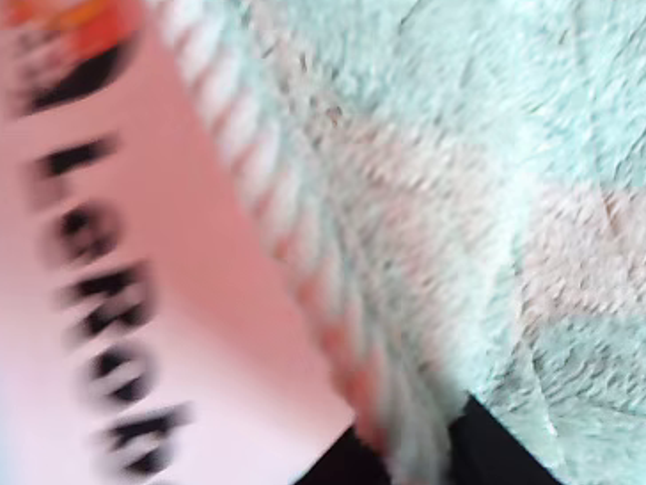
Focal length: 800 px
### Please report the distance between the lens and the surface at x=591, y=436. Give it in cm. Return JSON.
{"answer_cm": 16}

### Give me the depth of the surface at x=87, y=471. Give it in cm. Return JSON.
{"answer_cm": 21}

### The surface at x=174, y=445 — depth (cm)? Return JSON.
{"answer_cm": 21}

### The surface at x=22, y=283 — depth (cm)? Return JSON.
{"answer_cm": 22}

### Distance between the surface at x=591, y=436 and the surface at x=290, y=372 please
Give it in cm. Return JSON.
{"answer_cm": 7}

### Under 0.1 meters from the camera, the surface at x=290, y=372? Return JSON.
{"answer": false}

